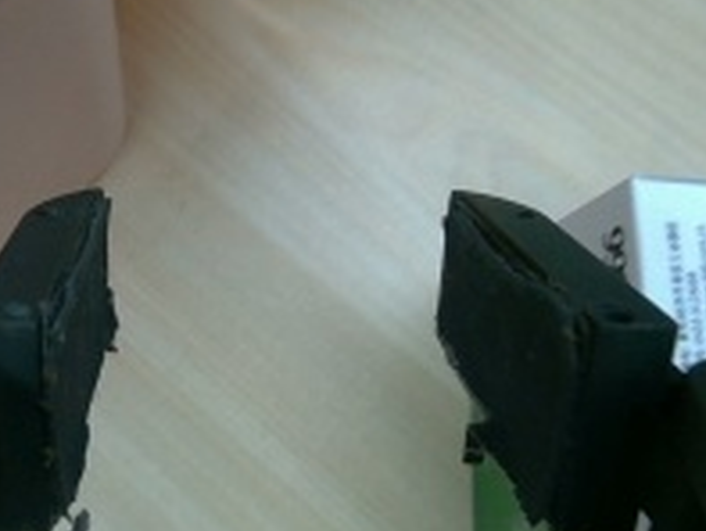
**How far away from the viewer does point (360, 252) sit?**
Close to 24.6 centimeters.

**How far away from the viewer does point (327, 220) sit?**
Close to 24.6 centimeters.

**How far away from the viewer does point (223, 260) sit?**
Close to 23.6 centimeters.

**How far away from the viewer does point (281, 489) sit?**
Close to 22.5 centimeters.

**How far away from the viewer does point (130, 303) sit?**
Close to 22.7 centimeters.

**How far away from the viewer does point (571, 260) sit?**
Close to 8.9 centimeters.

